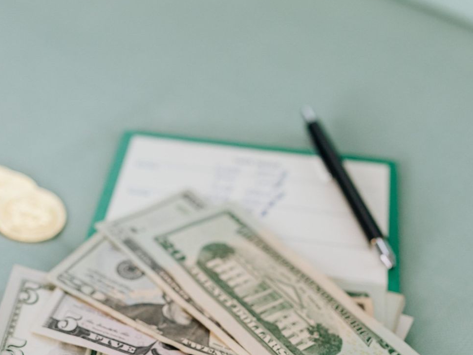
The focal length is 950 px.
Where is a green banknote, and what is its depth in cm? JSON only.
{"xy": [139, 302], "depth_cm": 47.5}
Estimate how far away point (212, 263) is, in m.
0.495
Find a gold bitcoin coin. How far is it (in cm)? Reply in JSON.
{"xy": [31, 215], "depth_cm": 52.2}
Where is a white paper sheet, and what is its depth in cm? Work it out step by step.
Location: (265, 196)
Edge pixels: (126, 157), (387, 228)
Size in pixels = √((387 − 126)² + (228 − 157)²) = 270 px
Real size ≈ 15.4 cm
Depth = focal length × real size ÷ size in pixels = 950 × 15.4 ÷ 270 = 54.2 cm
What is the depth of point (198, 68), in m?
0.630
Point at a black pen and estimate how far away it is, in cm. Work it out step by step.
Location: (348, 188)
Edge pixels: (303, 108), (392, 267)
Size in pixels = √((392 − 303)² + (267 − 108)²) = 182 px
Real size ≈ 10.1 cm
Depth = focal length × real size ÷ size in pixels = 950 × 10.1 ÷ 182 = 52.7 cm
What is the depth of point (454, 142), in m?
0.567
